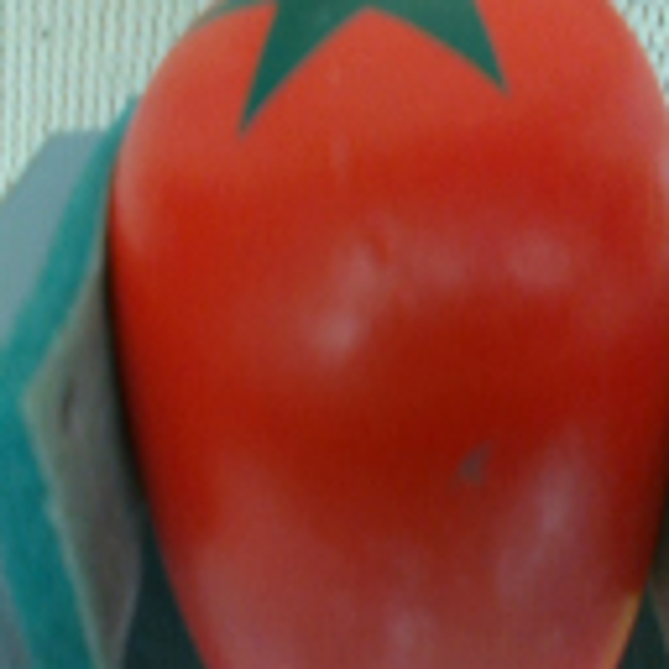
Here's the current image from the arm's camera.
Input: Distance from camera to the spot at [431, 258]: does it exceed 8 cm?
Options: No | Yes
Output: No
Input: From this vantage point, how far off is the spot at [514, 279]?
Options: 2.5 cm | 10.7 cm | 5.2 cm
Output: 5.2 cm
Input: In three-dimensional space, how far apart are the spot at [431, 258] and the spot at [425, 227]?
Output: 0.2 cm
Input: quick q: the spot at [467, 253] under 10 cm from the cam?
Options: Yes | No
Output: Yes
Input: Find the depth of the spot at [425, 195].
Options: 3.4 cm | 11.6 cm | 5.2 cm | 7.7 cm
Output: 5.2 cm
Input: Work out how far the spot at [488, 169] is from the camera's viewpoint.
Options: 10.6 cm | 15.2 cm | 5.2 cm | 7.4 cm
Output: 5.2 cm
